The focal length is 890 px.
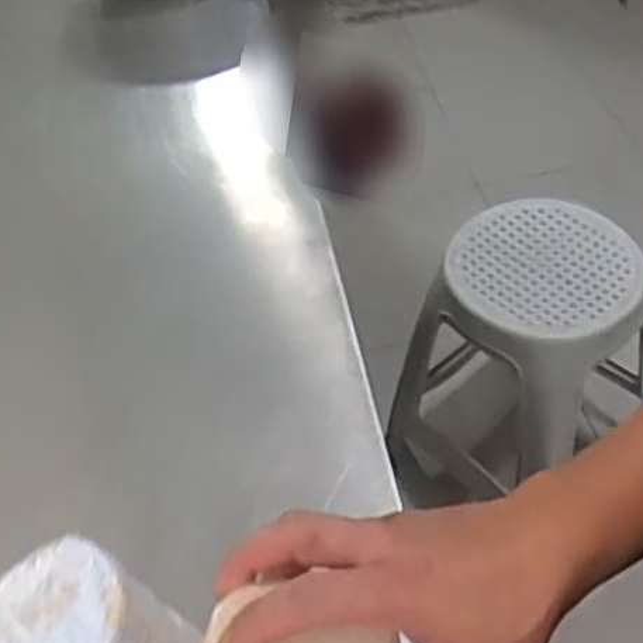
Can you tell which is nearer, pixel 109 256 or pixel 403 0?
pixel 109 256

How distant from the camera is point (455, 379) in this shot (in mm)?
1461

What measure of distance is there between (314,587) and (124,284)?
0.682 m

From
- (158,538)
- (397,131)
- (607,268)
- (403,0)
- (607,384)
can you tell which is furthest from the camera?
(403,0)

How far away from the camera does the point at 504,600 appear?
1.332 feet

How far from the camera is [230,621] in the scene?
0.415m

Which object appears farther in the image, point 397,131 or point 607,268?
point 397,131

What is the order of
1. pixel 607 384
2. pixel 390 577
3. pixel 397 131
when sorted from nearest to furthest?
pixel 390 577
pixel 607 384
pixel 397 131

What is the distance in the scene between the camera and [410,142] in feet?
6.259

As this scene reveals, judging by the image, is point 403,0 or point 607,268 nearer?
point 607,268

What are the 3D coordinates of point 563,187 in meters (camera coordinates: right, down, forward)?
(0.546, -0.301, 1.976)

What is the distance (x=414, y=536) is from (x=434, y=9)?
2.218 metres

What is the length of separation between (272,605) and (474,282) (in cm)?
84.0

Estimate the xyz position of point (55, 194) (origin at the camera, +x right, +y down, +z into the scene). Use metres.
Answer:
(-0.290, -0.139, 0.976)

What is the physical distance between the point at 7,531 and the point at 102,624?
0.611 m

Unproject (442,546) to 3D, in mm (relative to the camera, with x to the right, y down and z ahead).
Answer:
(55, 102, 411)

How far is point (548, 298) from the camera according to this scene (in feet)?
3.828

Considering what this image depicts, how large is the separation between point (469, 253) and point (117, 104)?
52.4 cm

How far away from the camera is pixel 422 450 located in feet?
4.892

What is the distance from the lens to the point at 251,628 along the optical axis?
1.303 feet

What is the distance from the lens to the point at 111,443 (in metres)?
1.039

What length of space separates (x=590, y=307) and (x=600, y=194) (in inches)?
34.36

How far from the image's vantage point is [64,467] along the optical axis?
1.014 metres
